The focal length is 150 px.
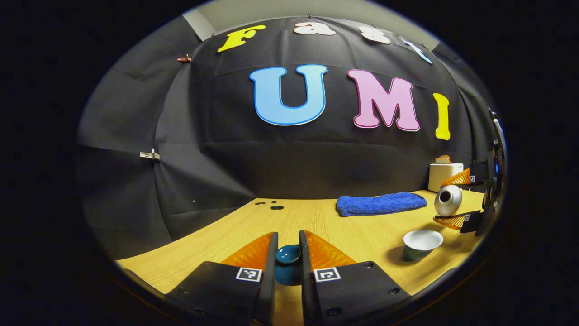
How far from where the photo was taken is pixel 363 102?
19.67 inches

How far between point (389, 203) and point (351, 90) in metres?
0.54

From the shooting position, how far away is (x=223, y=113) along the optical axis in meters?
0.58

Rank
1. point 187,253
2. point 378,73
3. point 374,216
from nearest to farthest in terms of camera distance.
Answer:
point 187,253
point 374,216
point 378,73

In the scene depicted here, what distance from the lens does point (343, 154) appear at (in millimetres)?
569

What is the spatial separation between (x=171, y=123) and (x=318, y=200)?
0.82 metres

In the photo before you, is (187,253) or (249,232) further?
(249,232)

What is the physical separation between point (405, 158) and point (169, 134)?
1121 mm

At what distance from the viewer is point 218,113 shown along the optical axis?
0.58m

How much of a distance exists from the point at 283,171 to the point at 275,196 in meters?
0.14

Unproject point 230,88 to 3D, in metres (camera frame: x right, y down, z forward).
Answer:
(-0.280, -0.430, 0.555)

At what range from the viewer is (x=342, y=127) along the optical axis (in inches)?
21.42

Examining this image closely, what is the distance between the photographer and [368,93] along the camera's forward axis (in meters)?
0.48

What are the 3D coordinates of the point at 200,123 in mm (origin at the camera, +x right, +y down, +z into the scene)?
(-439, -247, 592)

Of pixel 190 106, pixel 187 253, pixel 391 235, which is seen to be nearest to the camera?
pixel 187 253

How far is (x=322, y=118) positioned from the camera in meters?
0.55

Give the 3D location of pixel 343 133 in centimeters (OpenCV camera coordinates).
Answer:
(22.3, -15.6, 54.9)

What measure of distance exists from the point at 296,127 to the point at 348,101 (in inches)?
10.16

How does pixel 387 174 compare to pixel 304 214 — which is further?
pixel 387 174

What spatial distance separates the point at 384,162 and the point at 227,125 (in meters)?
0.73

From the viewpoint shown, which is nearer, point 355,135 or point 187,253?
point 187,253

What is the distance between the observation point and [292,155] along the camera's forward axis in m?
0.60

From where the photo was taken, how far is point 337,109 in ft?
1.74
